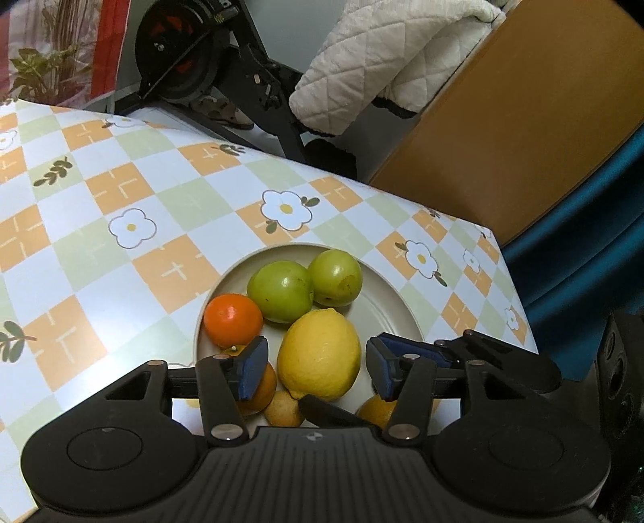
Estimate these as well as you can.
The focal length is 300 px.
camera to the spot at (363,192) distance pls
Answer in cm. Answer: approx. 39 centimetres
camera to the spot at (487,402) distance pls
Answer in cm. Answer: approx. 6 centimetres
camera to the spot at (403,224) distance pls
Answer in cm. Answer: approx. 39 centimetres
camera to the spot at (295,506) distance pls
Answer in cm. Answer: approx. 4 centimetres
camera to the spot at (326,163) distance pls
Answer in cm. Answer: approx. 108 centimetres
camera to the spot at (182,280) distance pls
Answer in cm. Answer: approx. 22 centimetres
